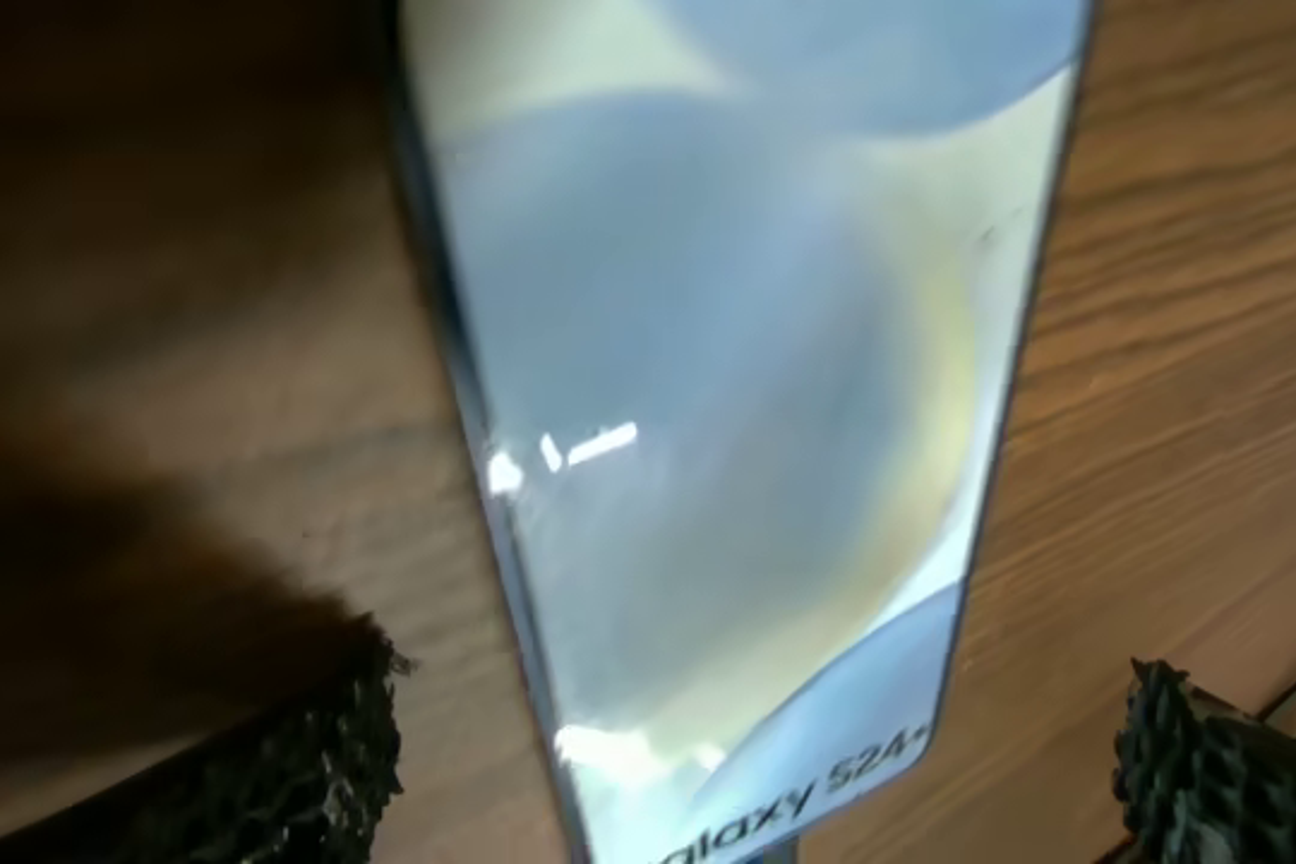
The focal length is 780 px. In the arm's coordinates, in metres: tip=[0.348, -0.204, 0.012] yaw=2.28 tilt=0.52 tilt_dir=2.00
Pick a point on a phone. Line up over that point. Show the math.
Phone: pixel (742, 411)
Where the gripper would land: (689, 601)
Offset right in the image ~ 0.009 m
Offset up in the image ~ 0.029 m
Image right, in the arm's axes = (cos(yaw), sin(yaw)) = (cos(2.28), sin(2.28)) = (-0.651, 0.759)
Image up, in the arm's axes = (-sin(yaw), cos(yaw)) = (-0.759, -0.651)
Move = offset right * image right + offset up * image up = 0.009 * (-0.651, 0.759) + 0.029 * (-0.759, -0.651) = (-0.028, -0.012) m
New position = tip + move = (0.348, -0.204) + (-0.028, -0.012) = (0.320, -0.216) m
Distance to move = sqrt((-0.028)**2 + (-0.012)**2) = 0.030 m
Lined up to begin with (within 0.02 m)? 0.030 >= 0.02, so no
